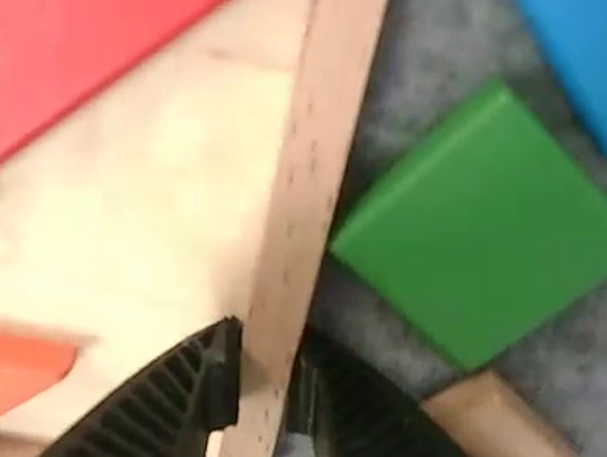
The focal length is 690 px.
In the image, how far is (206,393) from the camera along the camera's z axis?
0.106m

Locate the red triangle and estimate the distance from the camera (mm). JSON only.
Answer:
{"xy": [40, 9], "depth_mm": 91}

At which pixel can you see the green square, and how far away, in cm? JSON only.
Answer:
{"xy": [487, 230], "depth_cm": 10.3}

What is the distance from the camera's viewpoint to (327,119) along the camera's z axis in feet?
0.320

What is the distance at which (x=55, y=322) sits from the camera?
12.4 cm

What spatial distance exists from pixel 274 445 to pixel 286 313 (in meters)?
0.029

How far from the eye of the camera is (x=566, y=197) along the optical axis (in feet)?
0.328

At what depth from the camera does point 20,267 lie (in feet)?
0.388

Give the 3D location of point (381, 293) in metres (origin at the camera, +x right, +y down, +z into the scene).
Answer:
(0.012, 0.010, 0.108)

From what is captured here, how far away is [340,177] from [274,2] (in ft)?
0.087

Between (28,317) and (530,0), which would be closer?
(530,0)

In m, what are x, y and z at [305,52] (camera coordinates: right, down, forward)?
(0.000, -0.024, 0.095)

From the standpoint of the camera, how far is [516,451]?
12.2 centimetres

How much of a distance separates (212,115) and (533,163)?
47 mm

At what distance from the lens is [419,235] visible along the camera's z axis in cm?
10.3

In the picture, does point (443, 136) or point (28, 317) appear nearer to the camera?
point (443, 136)

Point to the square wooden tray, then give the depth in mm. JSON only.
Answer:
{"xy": [330, 86], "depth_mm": 96}

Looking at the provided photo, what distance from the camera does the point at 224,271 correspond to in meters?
0.117
